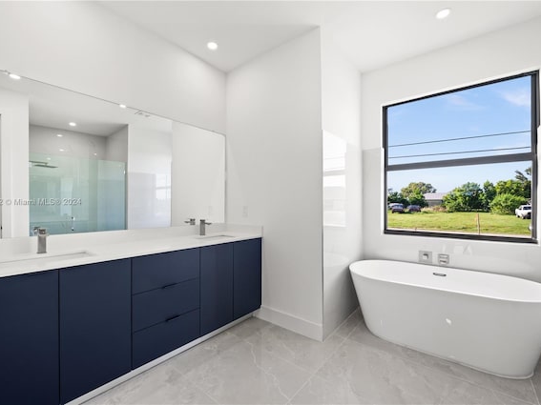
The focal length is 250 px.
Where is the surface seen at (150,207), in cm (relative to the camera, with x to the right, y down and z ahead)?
(-111, 4, 232)

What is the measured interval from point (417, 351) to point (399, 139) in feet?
7.13

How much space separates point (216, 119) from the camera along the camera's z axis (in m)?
2.87

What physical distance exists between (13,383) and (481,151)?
3884mm

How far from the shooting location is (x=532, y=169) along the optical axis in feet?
7.60

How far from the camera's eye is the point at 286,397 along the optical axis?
1.56 m

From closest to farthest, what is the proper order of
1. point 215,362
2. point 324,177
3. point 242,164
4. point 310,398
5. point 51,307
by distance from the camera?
point 51,307, point 310,398, point 215,362, point 324,177, point 242,164

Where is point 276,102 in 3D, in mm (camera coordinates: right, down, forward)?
(53, -1009, 2553)

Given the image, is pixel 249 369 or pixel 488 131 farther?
pixel 488 131

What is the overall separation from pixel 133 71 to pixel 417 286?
2936 millimetres

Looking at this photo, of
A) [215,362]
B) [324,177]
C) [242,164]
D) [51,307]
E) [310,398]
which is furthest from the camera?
[242,164]

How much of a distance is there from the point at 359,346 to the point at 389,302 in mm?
450

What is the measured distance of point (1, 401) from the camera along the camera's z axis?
118cm

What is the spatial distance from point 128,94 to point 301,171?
1.63m

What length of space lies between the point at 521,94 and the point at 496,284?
5.73 feet

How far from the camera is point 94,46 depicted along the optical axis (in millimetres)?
1913

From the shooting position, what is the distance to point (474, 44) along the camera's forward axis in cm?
243

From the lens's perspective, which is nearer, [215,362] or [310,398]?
[310,398]

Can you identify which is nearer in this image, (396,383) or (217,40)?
(396,383)

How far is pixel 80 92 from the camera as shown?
1854 mm

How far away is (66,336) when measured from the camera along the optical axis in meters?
1.37

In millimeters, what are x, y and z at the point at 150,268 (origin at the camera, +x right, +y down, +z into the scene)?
(-844, 460, 1754)

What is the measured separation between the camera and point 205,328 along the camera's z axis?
6.98 ft
